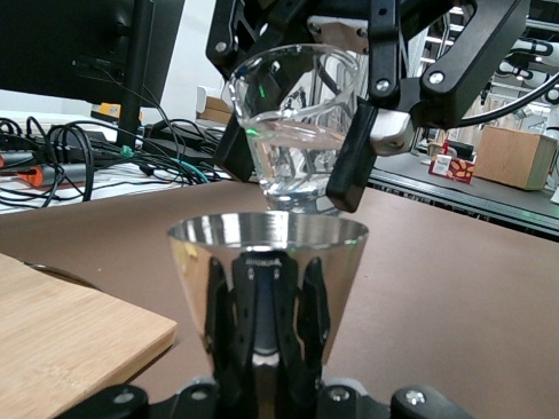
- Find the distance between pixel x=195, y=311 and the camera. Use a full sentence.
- As far as I can tell, pixel x=195, y=311 is 10.4 cm from the camera.
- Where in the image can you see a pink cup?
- No pink cup in view, so I can't say.
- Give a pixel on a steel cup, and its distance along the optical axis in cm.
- x=268, y=255, 9.4 cm
